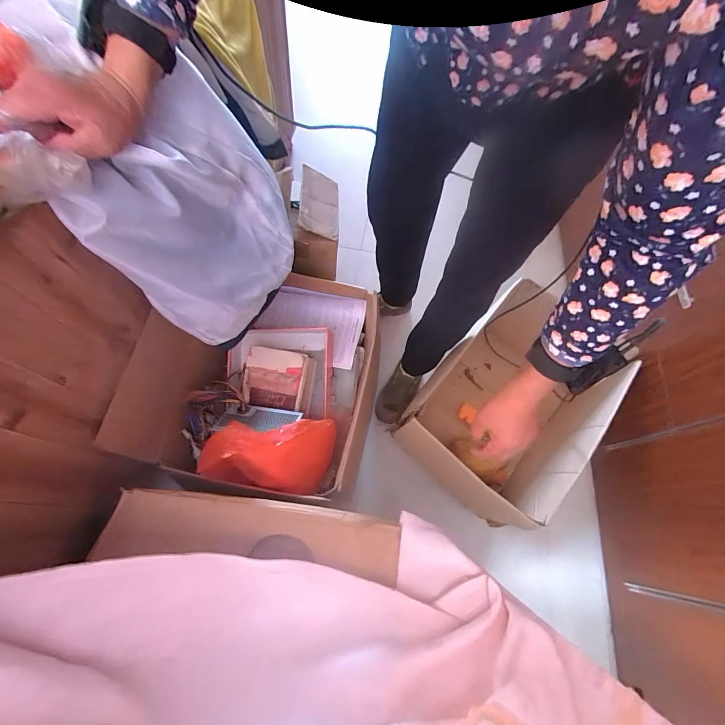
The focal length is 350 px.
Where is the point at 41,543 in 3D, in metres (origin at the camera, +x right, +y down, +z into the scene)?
(-0.415, 0.234, 0.446)

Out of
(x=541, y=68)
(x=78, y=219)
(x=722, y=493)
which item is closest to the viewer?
(x=541, y=68)

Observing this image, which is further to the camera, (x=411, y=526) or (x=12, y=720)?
(x=411, y=526)

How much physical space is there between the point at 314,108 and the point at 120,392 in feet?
4.089

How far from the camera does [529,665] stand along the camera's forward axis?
0.384 metres

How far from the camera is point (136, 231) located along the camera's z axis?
15.82 inches

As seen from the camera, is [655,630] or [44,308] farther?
[655,630]

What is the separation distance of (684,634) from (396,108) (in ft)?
3.752

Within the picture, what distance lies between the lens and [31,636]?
0.309 metres

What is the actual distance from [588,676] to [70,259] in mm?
748

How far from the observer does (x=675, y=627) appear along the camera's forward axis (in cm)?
69.9

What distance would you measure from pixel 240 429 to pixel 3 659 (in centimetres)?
31.1

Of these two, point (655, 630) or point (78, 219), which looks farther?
point (655, 630)

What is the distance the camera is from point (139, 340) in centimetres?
55.0

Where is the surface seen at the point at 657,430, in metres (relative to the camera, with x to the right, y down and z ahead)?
(0.669, 0.153, 0.781)

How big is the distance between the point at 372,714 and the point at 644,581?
24.32 inches

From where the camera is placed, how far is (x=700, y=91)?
173 millimetres

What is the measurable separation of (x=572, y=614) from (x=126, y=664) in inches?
36.66

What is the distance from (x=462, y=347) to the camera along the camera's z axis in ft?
2.643

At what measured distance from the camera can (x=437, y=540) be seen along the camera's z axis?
495 millimetres

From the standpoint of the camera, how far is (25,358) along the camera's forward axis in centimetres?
36.9

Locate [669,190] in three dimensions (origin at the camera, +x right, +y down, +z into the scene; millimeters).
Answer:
(203, -114, 228)

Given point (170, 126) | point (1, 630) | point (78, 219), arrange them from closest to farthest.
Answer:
1. point (1, 630)
2. point (78, 219)
3. point (170, 126)
